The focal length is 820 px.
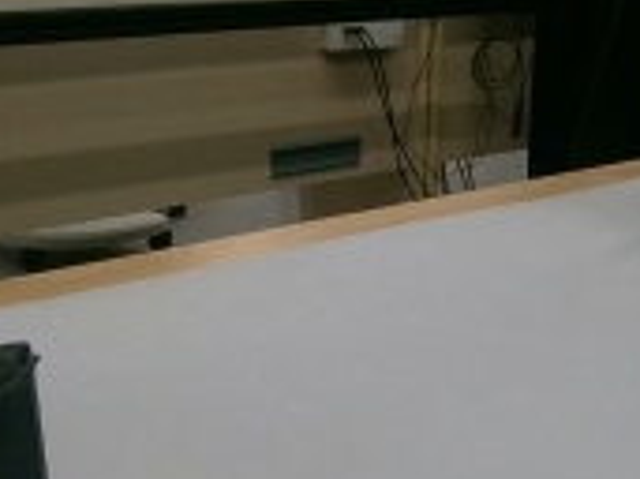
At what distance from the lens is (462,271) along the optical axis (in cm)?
47.6

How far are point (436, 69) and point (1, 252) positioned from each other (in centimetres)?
116.0

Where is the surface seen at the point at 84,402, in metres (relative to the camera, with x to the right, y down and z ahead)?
(-0.100, 0.070, 0.343)

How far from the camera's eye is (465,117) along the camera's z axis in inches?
72.33

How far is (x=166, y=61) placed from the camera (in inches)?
59.34

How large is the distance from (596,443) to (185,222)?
6.715ft

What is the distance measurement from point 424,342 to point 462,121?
4.928 feet

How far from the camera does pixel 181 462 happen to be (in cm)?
30.0

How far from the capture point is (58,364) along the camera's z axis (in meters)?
0.375

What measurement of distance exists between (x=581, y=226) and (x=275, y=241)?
21.3cm

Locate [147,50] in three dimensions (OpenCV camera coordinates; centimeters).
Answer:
(-30.3, -33.0, 148.4)

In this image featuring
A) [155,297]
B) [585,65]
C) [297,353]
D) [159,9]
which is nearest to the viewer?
[297,353]

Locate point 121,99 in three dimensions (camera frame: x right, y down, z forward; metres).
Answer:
(-0.352, -0.247, 1.489)

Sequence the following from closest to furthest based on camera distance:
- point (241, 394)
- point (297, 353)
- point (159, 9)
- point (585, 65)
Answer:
point (241, 394), point (297, 353), point (159, 9), point (585, 65)

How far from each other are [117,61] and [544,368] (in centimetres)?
124.8

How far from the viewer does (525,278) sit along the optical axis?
466mm

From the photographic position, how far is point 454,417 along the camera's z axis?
0.326 meters

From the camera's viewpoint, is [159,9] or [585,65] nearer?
[159,9]

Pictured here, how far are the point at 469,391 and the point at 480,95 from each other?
1566 mm

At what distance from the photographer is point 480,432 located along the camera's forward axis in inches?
12.42

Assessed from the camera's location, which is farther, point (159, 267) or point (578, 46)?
point (578, 46)

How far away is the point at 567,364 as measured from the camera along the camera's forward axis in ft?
1.198

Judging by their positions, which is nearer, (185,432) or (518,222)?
(185,432)
